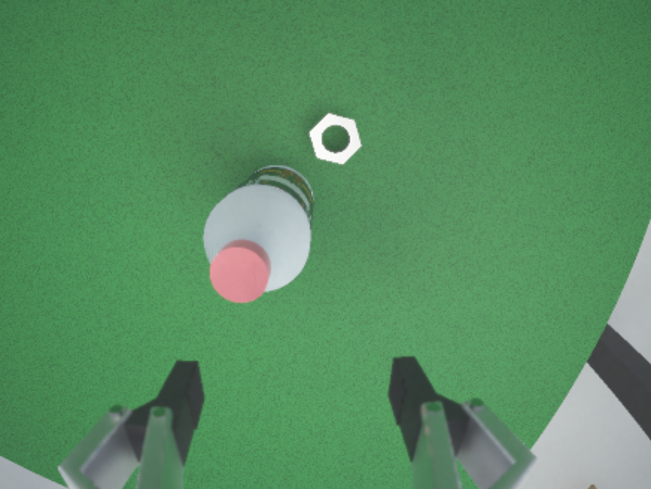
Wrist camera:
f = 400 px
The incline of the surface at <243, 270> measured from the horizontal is 0°.
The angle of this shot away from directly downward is 18°.
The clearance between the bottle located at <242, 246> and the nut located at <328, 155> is 2 centimeters.
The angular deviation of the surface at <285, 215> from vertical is 30°.
